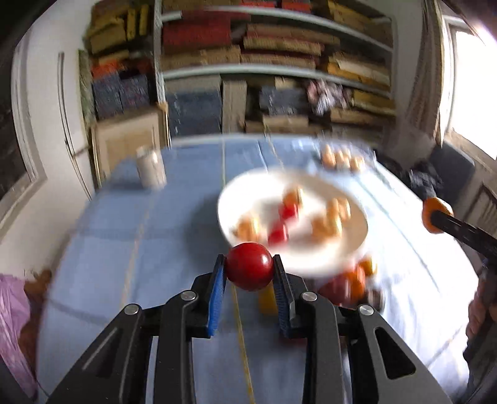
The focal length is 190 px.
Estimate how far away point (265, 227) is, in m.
0.310
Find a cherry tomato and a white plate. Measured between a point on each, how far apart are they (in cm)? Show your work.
Cherry tomato: pixel (249, 263), depth: about 10.9 cm
White plate: pixel (256, 192), depth: about 37.3 cm
Gap in the image plane: about 6.8 cm
Depth gap = 37.3 - 10.9 = 26.4 cm
Total distance = sqrt(gap in the image plane^2 + depth gap^2) = sqrt(6.8^2 + 26.4^2) = 27.3 cm
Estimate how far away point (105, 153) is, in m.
1.072
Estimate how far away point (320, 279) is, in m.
0.221
